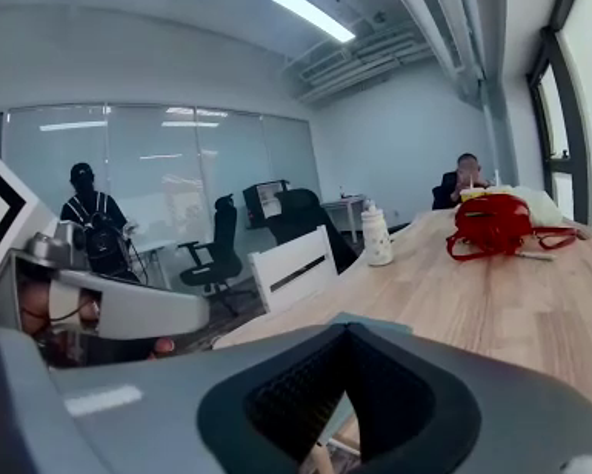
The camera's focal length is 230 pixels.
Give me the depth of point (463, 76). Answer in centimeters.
171.5 centimeters
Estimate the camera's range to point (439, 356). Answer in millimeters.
67 millimeters
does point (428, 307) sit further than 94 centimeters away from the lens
no
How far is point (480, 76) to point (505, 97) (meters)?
0.673 meters
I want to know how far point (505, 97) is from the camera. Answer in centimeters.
134.9 centimeters
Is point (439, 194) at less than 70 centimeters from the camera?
no
